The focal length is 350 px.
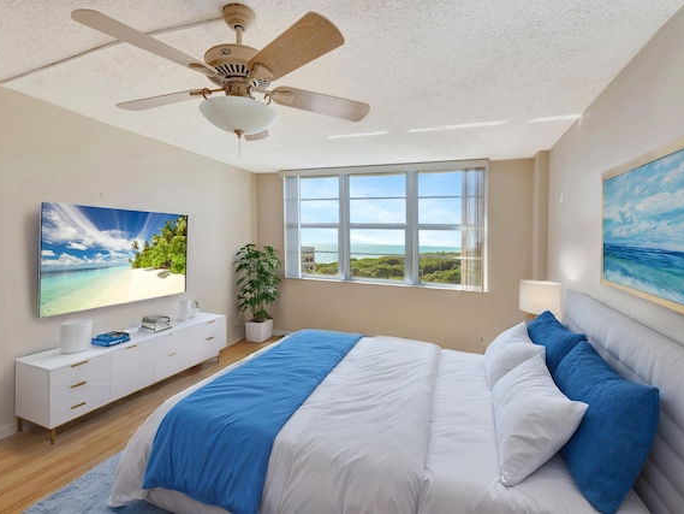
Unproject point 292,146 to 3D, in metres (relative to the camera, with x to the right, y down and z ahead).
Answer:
(-0.53, -1.17, 3.69)

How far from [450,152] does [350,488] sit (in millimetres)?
3521

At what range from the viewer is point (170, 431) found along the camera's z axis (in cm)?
172

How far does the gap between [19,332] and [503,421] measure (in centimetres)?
325

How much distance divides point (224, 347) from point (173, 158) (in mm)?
2251

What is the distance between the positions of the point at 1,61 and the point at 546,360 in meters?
3.64

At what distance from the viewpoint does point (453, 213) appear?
4.55m

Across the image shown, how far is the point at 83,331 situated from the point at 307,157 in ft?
9.36

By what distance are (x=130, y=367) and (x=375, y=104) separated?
292 cm

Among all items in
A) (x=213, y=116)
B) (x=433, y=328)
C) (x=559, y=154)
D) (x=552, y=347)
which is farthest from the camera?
(x=433, y=328)

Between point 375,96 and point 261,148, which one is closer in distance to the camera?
point 375,96

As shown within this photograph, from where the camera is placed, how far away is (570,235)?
3019mm

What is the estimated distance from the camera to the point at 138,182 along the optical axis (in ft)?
11.2

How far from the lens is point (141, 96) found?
2.40 metres

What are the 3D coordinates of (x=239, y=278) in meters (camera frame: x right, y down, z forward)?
(-1.48, 0.31, 4.98)

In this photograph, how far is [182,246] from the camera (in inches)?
152

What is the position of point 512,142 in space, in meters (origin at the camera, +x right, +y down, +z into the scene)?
(1.70, -1.14, 3.56)

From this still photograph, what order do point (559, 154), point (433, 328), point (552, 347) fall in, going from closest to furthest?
point (552, 347) < point (559, 154) < point (433, 328)

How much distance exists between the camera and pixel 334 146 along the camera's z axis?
147 inches

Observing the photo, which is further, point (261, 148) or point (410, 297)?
point (410, 297)

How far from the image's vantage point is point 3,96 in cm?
237

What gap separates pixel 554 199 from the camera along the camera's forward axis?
3566 mm
